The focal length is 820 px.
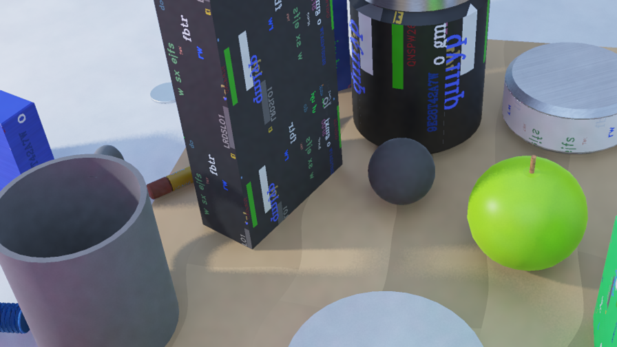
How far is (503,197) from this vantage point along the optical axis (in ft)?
1.36

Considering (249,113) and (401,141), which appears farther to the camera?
(401,141)

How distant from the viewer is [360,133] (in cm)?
54.8

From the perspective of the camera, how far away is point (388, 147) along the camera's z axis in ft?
1.55

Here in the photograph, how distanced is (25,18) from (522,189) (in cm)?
48.6

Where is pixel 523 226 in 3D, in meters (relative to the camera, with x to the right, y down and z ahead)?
(0.107, 0.027, 0.409)

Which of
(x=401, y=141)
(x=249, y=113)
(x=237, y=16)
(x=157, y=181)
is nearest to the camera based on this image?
(x=237, y=16)

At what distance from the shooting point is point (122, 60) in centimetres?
64.6

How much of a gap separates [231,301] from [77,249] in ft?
0.29

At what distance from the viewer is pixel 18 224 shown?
40.8 centimetres

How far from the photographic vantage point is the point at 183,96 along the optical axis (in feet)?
1.40

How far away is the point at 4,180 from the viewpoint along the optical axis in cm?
50.6

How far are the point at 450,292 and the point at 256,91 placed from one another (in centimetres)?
14.8

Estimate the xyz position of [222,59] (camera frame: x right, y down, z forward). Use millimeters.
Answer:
(-41, -54, 390)

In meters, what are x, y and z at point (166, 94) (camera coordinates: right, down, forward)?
(-0.104, -0.058, 0.601)

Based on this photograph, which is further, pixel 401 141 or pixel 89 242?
pixel 401 141

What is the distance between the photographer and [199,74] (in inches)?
15.97

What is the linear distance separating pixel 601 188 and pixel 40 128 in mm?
339

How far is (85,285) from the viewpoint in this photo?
368mm

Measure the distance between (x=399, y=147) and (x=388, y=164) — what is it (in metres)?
0.01

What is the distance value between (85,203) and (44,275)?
2.95 inches

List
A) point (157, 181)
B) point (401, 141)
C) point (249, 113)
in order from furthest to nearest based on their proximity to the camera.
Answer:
point (157, 181) → point (401, 141) → point (249, 113)
